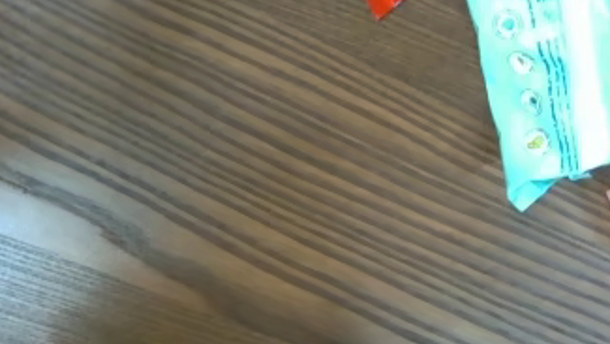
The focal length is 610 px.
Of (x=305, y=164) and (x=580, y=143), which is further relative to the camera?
(x=305, y=164)

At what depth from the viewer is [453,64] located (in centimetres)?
29.8

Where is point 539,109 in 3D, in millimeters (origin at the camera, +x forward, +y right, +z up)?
(276, 103, 27)

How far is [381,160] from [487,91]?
0.197ft

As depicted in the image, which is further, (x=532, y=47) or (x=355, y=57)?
(x=355, y=57)

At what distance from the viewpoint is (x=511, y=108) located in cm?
28.5

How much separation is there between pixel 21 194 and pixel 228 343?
0.133 meters

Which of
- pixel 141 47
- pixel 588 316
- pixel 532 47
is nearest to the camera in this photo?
pixel 532 47

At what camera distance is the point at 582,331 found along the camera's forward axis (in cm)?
33.4

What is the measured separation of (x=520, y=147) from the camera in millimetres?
286

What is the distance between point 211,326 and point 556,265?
18.5 centimetres

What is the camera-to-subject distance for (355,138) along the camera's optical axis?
0.303m

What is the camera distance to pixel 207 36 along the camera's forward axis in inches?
11.37

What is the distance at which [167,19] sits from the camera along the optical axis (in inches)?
11.26

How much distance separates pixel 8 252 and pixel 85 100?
9.2 centimetres

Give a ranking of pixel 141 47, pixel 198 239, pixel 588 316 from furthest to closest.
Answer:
1. pixel 588 316
2. pixel 198 239
3. pixel 141 47

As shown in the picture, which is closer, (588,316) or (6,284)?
(6,284)

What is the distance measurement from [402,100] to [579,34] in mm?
81

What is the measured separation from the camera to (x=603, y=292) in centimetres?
32.9

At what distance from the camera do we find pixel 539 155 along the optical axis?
0.926ft

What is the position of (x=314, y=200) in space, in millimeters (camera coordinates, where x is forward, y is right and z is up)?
(309, 4, -14)

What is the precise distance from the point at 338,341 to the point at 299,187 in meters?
0.089

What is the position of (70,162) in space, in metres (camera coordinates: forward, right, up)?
(0.298, -0.117, 0.005)
